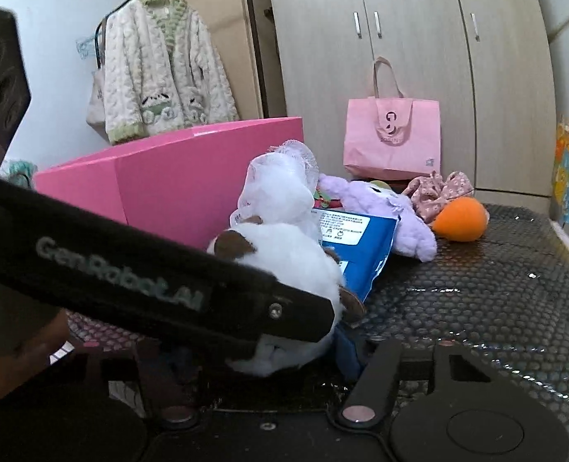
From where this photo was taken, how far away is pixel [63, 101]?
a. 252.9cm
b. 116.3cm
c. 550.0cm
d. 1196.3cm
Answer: b
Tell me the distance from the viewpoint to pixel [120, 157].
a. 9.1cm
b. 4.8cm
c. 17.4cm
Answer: c
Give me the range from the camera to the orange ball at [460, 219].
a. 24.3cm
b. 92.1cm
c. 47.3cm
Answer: a
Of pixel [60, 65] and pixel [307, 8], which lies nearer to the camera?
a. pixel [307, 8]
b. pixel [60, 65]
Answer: a
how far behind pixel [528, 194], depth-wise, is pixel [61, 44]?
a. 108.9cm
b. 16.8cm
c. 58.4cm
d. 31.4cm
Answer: b
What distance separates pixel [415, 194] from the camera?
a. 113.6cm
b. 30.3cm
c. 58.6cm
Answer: b
